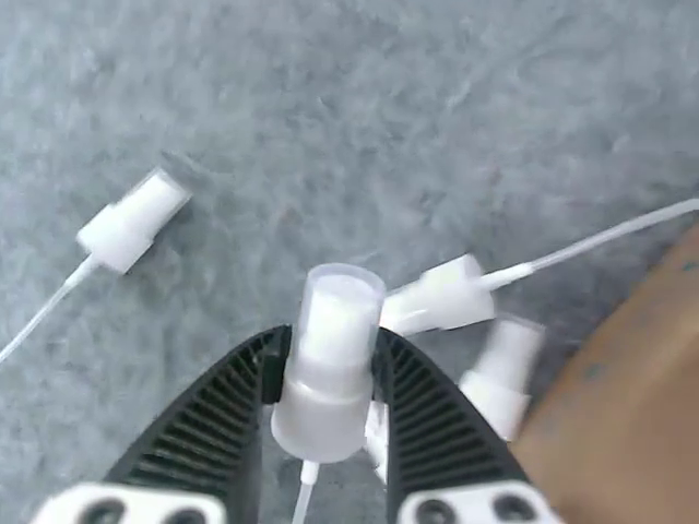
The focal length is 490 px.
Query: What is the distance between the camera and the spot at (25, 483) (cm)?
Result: I'd estimate 20.7 centimetres.
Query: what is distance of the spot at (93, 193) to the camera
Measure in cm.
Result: I'd estimate 21.4 centimetres.
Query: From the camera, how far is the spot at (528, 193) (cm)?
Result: About 20.5 centimetres from the camera.
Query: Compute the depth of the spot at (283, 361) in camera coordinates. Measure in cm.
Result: That's 12.3 centimetres.
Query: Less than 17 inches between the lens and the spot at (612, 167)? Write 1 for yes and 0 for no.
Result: 1
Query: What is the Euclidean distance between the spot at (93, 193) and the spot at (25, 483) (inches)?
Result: That's roughly 5.0 inches.
